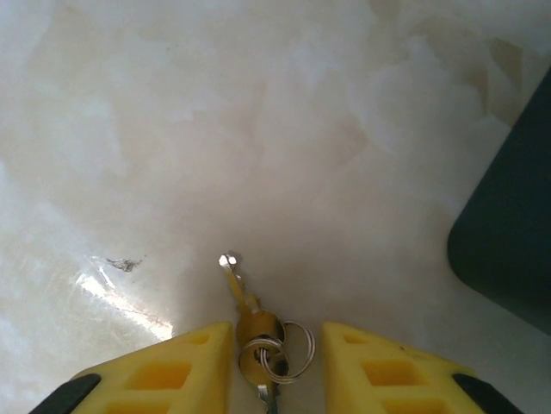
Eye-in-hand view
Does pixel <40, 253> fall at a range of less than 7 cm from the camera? no
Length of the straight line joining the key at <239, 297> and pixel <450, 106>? 7.8 cm
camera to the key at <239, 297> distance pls 9.2 cm
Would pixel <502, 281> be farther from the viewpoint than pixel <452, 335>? no
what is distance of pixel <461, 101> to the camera 9.3 cm
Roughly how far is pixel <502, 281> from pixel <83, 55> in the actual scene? 12.0 cm
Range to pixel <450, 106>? 9.3 cm
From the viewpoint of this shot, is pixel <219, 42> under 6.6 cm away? no
